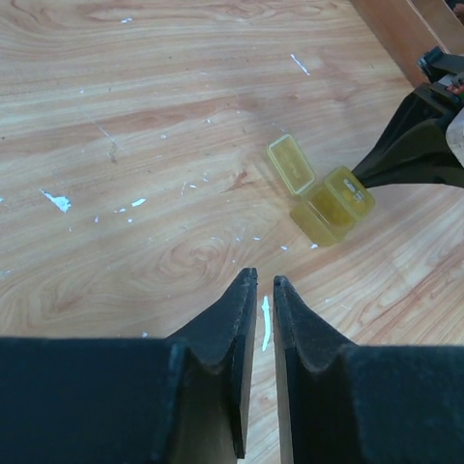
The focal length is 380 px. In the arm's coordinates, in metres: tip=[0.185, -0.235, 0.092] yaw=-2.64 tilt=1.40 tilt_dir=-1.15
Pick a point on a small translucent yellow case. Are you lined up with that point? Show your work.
Small translucent yellow case: pixel (330, 208)
Where the gripper would land if lowered straight down: (200, 330)
Gap right in the picture ≈ 0.082 m
Gap up in the picture ≈ 0.097 m
Picture right, in the arm's axes = (cos(yaw), sin(yaw)) = (cos(-2.64), sin(-2.64)) = (-0.877, -0.481)
Picture up, in the arm's axes = (-sin(yaw), cos(yaw)) = (0.481, -0.877)
Move = gap right · picture right + gap up · picture up = 0.082 · (-0.877, -0.481) + 0.097 · (0.481, -0.877) = (-0.025, -0.125) m
Target = tip + move = (0.185, -0.235) + (-0.025, -0.125) = (0.160, -0.360) m
Distance to move = √((-0.025)² + (-0.125)²) = 0.127 m
Lined up (within 0.02 m)? 0.127 ≥ 0.02, so no
